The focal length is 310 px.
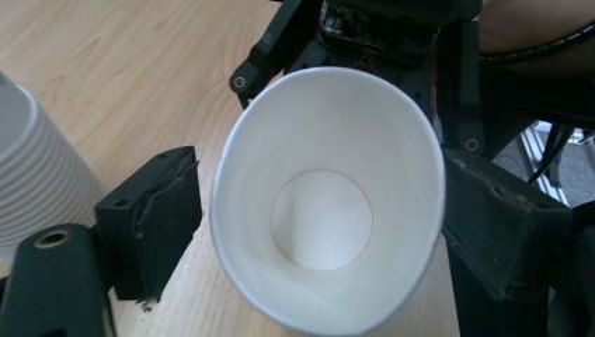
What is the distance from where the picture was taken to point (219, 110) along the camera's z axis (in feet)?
0.99

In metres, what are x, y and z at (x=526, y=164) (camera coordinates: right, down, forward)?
(0.915, -0.015, 1.206)

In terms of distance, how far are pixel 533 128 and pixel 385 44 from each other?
155.8cm

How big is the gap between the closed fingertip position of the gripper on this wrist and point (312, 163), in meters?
0.01

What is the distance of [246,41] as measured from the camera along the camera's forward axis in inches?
14.77

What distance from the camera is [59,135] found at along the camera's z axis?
0.17m

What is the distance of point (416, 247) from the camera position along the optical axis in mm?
85

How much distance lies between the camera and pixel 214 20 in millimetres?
396

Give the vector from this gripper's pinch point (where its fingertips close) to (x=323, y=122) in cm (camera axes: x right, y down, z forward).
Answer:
(0.0, -1.9, 0.1)

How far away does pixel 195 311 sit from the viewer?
0.20 metres

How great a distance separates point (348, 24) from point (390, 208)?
3.25 inches

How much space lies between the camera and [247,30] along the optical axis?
0.39m

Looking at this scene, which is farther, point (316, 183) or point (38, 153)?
point (38, 153)

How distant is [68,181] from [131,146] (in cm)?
9.4

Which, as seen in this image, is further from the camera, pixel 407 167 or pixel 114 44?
pixel 114 44

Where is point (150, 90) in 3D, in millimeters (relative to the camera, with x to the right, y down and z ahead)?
(-150, -80, 309)

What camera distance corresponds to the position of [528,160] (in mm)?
1212

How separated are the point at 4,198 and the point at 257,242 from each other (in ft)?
0.43

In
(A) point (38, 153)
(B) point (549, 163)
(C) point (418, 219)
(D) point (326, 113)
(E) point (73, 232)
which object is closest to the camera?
(E) point (73, 232)

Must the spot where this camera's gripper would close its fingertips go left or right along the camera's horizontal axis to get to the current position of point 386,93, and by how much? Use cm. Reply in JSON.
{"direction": "right", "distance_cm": 1.9}

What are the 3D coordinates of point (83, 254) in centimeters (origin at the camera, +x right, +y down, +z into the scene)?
(-4.4, 1.8, 6.1)

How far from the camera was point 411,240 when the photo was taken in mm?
88

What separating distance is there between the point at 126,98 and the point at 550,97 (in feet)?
1.42

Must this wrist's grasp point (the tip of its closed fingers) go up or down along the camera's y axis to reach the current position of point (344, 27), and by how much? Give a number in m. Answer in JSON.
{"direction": "up", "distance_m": 0.064}

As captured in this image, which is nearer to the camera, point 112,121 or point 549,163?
point 112,121

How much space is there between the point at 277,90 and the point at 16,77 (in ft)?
1.14

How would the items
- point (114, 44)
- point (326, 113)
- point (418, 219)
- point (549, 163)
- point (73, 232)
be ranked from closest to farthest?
1. point (73, 232)
2. point (418, 219)
3. point (326, 113)
4. point (114, 44)
5. point (549, 163)
